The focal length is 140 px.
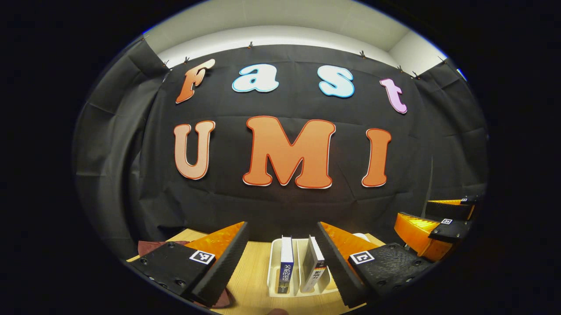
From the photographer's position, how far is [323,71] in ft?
1.756

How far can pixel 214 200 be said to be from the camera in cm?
58.9

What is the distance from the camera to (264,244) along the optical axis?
0.626m

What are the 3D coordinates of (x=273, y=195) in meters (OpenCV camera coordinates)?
(-0.029, 0.169, 0.561)

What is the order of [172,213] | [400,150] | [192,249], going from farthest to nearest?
1. [172,213]
2. [400,150]
3. [192,249]

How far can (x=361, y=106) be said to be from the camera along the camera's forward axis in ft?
1.741

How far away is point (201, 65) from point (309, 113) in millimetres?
730

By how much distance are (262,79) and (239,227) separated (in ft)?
2.147

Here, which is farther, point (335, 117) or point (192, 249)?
point (335, 117)

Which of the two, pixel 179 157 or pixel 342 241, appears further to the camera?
pixel 179 157

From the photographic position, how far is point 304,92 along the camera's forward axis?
54.1 centimetres

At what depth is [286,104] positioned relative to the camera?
0.544 metres

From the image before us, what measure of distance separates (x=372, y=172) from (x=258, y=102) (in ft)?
1.968

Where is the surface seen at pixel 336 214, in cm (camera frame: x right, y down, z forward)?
(26.5, 28.9, 57.2)

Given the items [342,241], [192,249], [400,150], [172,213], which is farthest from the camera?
[172,213]

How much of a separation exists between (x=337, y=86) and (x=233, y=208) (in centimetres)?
81.1

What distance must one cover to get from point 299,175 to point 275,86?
0.453 m

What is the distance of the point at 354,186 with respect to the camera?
54.2cm

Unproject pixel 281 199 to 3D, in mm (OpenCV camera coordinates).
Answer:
(6, 189, 562)

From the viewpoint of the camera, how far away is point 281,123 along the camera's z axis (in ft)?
1.773

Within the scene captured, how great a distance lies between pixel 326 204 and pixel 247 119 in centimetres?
53.4

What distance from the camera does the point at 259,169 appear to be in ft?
1.801

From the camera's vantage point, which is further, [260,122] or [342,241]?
[260,122]
